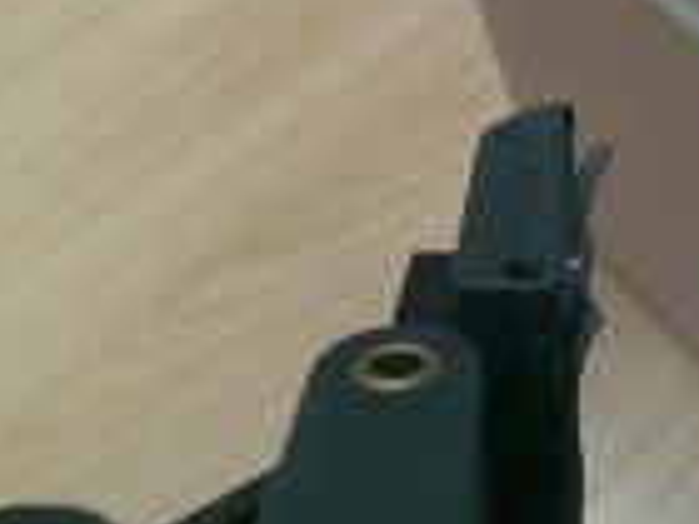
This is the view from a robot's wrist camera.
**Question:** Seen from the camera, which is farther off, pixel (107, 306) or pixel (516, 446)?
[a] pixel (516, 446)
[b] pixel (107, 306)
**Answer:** [b]

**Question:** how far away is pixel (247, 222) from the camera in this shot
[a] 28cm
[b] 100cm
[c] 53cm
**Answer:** [a]

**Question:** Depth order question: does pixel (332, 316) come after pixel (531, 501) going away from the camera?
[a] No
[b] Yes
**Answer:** [b]

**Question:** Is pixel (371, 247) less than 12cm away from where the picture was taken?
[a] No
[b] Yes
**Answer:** [a]

